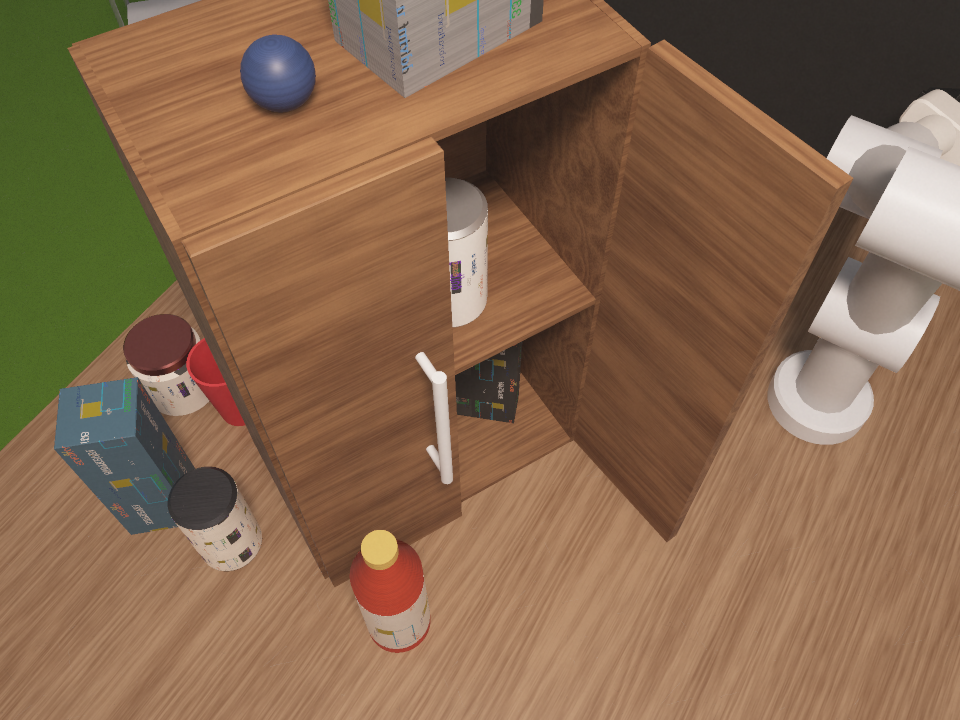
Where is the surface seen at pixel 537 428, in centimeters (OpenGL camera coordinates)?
(6.6, -7.9, -99.9)

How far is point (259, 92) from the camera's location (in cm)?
49.0

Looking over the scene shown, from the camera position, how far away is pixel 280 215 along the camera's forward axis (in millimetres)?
471

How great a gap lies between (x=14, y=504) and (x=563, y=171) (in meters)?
0.705

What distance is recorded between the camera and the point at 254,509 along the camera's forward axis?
0.953 m

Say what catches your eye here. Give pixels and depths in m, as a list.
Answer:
- box (121,450): 0.790 m
- can (215,518): 0.817 m

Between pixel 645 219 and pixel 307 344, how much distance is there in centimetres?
26.9

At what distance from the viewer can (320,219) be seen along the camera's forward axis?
1.599ft

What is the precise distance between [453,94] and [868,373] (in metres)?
0.601

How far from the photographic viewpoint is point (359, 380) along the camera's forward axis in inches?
24.91

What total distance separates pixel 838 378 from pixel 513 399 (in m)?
0.347

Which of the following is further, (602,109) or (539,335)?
(539,335)

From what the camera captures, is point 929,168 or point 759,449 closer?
point 929,168

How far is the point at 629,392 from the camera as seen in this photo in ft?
2.684

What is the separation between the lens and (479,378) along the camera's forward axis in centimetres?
93.3

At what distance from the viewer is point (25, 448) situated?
3.262 feet

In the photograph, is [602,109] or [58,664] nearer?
[602,109]

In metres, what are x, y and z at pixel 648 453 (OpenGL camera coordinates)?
(0.166, -0.092, -0.852)
